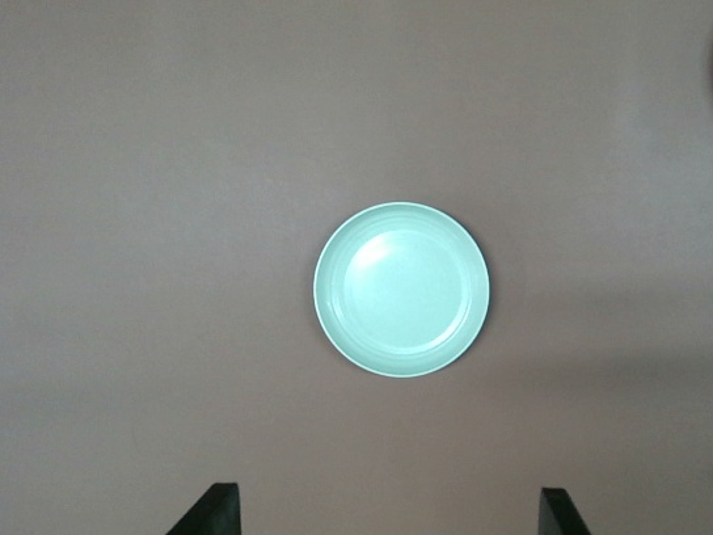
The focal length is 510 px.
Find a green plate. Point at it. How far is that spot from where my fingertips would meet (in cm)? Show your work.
Where the fingertips would meet: at (391, 512), depth ≈ 16.4 cm
Green plate: at (400, 274), depth ≈ 59.9 cm
Ahead = object depth - fingertip depth = 59.9 - 16.4 = 43.5 cm
Right of the fingertips ≈ -1.7 cm
Down from the fingertips ≈ -11.6 cm
Total distance = sqrt(ahead^2 + right^2 + down^2) = sqrt(43.5^2 + (-1.7)^2 + (-11.6)^2) = 45.1 cm
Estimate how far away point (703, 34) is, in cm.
56.3
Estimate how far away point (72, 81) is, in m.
0.579
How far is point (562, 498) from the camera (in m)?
0.140
